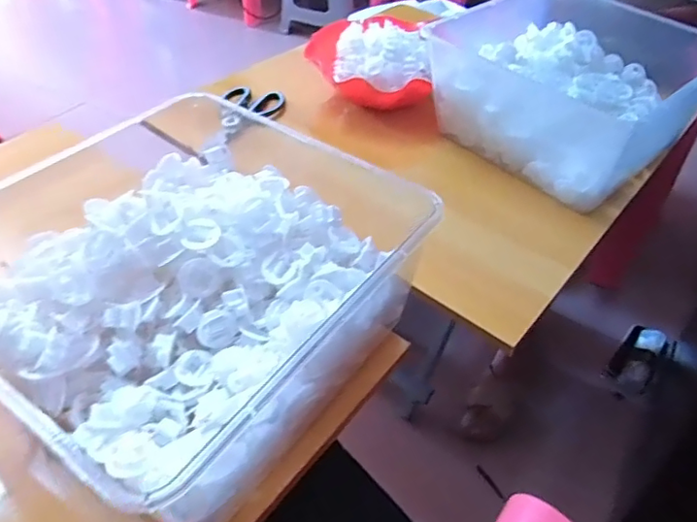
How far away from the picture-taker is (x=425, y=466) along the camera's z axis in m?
0.95

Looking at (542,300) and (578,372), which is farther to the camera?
(578,372)

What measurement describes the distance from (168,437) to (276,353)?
0.10m

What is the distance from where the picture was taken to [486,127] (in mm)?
707

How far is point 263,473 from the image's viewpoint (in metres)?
0.42

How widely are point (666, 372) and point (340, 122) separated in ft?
2.49

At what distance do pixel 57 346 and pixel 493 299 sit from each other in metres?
0.38

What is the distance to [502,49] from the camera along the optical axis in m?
0.78

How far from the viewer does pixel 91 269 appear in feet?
1.57

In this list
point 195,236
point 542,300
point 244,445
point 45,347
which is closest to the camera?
point 244,445

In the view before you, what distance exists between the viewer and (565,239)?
61.7 cm

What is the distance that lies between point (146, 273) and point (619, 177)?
52.5 cm

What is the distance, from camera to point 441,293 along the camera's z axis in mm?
563

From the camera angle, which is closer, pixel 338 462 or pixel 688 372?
pixel 338 462

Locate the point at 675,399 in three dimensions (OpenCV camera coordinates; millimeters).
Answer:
(605, 256, 1025)

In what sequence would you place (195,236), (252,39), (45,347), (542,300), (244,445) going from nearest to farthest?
(244,445), (45,347), (195,236), (542,300), (252,39)

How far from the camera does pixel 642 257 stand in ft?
4.78

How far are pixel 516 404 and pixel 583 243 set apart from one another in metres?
0.47

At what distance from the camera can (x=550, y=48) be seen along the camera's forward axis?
2.655ft

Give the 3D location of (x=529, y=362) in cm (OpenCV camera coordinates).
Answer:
(33.0, 18.4, 102.4)

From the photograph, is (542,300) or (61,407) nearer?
(61,407)

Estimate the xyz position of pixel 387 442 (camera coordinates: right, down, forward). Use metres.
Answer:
(0.067, 0.304, 0.968)

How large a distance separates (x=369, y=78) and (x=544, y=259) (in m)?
0.36
